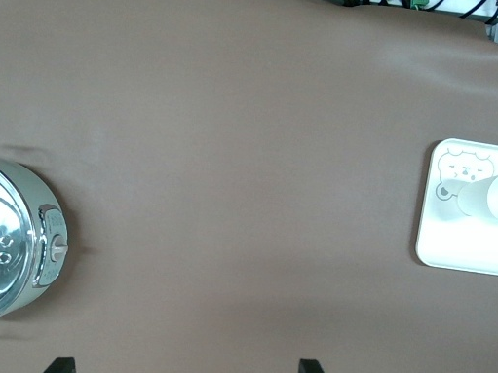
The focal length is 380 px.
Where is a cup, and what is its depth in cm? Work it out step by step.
Location: (492, 198)
Endpoints: (488, 178), (488, 218)
Size in the image = 218 - 178 = 40 px
True size ≈ 6.2 cm
Distance = focal length * true size / size in the image = 380 * 6.2 / 40 = 58.9 cm
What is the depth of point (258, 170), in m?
0.639
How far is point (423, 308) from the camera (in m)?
0.666
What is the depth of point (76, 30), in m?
0.611
